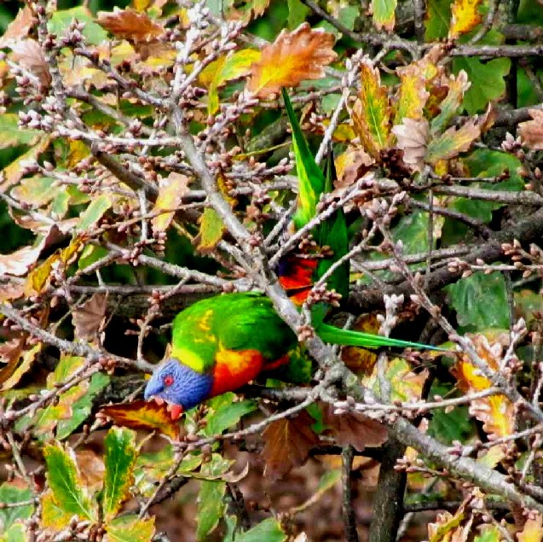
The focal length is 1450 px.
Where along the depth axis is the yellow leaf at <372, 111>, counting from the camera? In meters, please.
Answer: Maybe 0.95 meters.
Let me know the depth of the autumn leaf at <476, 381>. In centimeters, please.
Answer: It's roughly 90 centimeters from the lens.
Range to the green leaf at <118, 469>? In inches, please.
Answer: Around 36 inches.
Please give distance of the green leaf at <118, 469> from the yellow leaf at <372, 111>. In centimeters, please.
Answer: About 28 centimeters apart.
